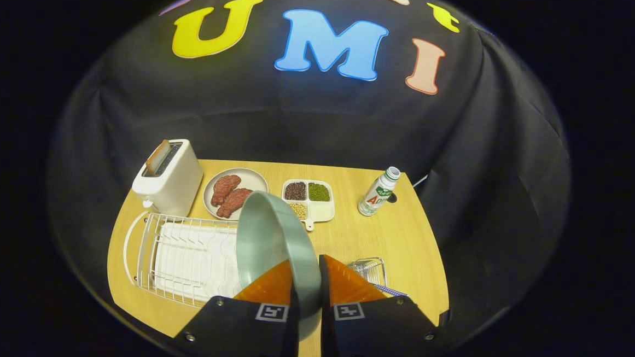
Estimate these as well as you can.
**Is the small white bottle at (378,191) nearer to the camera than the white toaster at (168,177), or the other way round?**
Comparing how far the white toaster at (168,177) and the small white bottle at (378,191) are from the camera, the nearer is the white toaster.

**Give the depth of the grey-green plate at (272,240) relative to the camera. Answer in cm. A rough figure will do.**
In camera coordinates, the grey-green plate at (272,240) has a depth of 21 cm.

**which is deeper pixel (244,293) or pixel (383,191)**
Comparing pixel (383,191) and pixel (244,293), the more distant object is pixel (383,191).

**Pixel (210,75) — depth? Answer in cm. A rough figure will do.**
As far as I can tell, pixel (210,75) is 40 cm from the camera.

